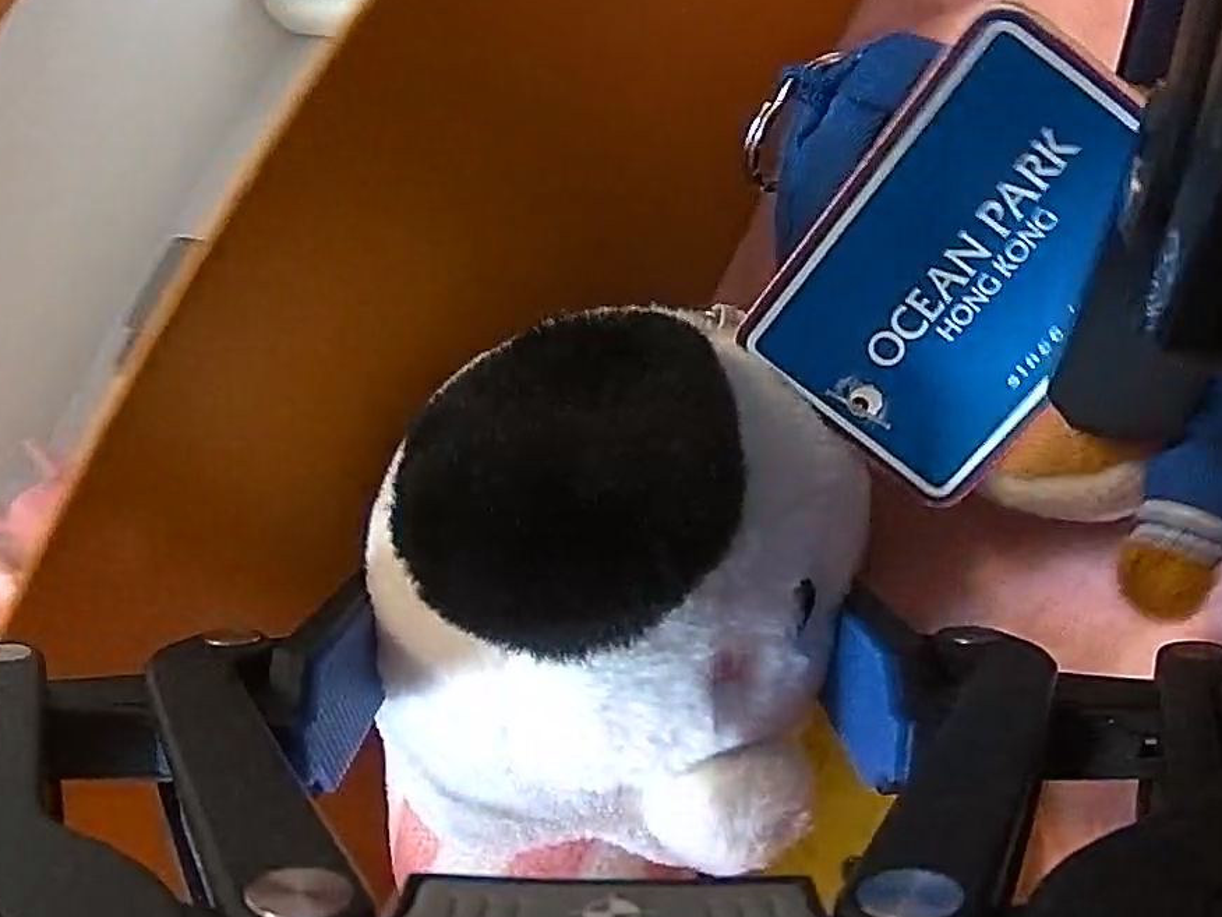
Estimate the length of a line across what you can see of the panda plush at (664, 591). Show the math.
True size ≈ 5.6 cm
Edges: (370, 593), (847, 591)
Apparent size = √((847 - 370)² + (593 - 591)²) = 477 px
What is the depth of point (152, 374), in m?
0.144
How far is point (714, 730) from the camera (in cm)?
11.2
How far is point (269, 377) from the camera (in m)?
0.161
